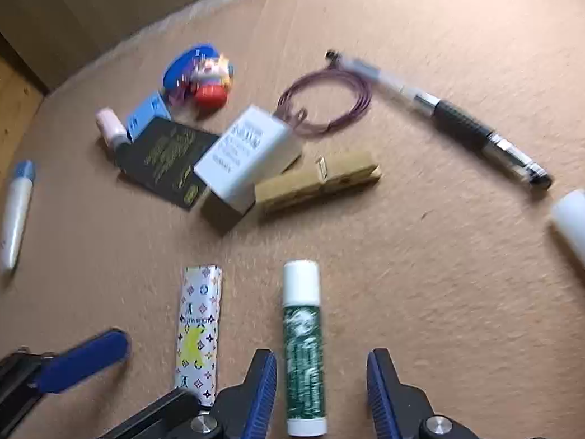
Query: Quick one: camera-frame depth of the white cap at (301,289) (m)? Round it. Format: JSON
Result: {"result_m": 0.14}
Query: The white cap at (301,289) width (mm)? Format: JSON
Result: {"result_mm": 15}
